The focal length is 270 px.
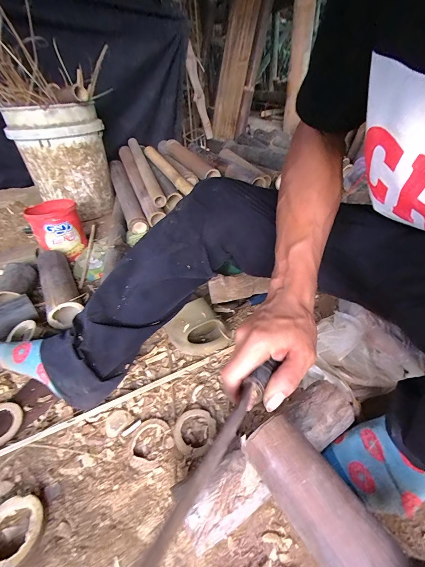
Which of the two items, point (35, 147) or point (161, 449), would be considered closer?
point (161, 449)

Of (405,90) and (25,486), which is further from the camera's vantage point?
(25,486)

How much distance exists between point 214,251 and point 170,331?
0.181 m

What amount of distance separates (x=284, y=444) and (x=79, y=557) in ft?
0.944

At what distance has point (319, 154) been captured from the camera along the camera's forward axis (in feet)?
1.053

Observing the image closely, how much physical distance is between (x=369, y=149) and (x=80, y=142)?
0.908m

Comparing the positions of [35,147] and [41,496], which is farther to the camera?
[35,147]

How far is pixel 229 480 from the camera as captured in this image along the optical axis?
0.319 m

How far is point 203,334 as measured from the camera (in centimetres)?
54.0

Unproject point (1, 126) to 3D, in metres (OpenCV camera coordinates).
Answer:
(-0.651, -0.484, 0.822)

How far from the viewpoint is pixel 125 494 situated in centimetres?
36.7

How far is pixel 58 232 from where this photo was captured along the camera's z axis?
0.754 meters

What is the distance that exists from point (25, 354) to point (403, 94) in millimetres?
584

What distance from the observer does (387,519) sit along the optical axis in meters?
0.332

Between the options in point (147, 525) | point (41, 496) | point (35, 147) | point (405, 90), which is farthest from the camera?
point (35, 147)

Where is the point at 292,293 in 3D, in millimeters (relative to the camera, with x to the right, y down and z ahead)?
(85, 10, 281)

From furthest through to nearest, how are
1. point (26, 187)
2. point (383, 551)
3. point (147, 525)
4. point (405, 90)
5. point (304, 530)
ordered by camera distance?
point (26, 187) → point (147, 525) → point (304, 530) → point (383, 551) → point (405, 90)

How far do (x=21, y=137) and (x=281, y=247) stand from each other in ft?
2.962

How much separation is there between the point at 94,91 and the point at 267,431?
1129mm

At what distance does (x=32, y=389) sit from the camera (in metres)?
0.477

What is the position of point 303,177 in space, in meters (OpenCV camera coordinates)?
(0.112, -0.130, 0.328)

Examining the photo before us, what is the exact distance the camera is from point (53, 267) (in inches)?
26.01

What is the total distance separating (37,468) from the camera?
1.294 ft
